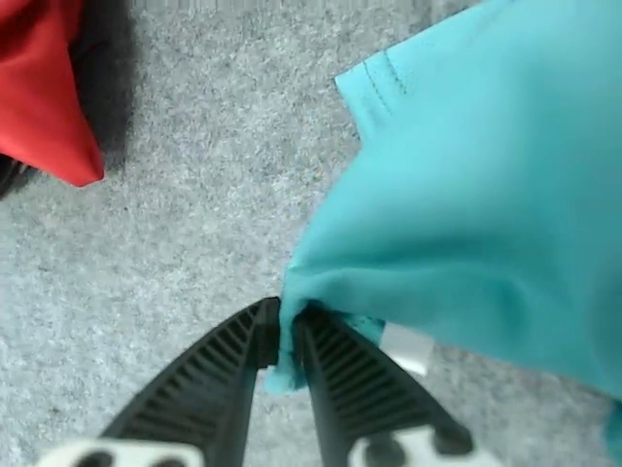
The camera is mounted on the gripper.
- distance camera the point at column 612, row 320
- Approx. 11.5 centimeters.
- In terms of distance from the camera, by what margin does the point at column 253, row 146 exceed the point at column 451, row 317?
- Approx. 4.3 centimeters.
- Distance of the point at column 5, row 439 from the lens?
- Approx. 27.5 centimeters.
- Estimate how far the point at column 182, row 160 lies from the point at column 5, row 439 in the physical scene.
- Approx. 22.9 centimeters.
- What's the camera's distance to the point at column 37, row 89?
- Approx. 16.1 centimeters.
